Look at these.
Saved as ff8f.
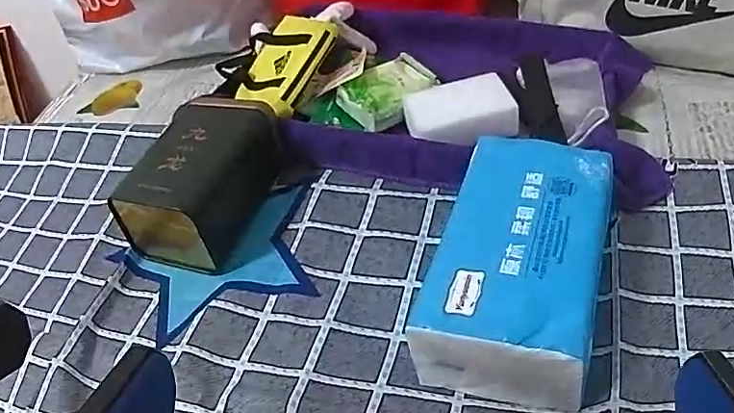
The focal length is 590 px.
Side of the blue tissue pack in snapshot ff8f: right.
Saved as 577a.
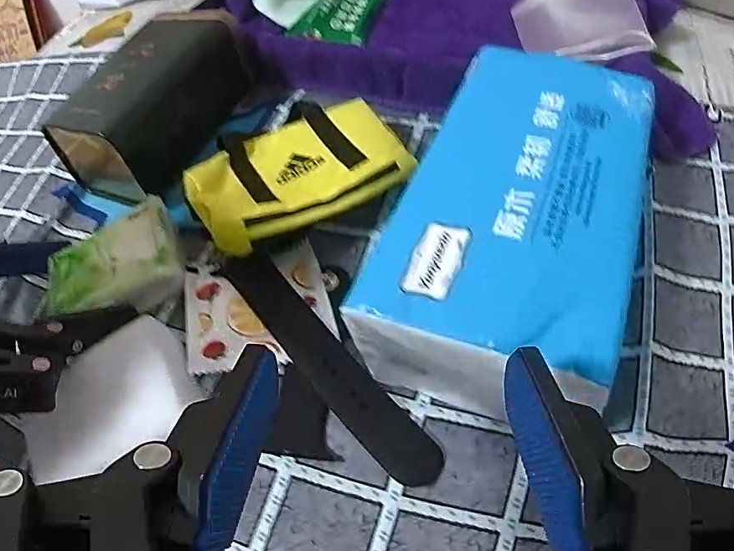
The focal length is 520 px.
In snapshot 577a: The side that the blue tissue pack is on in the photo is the right.
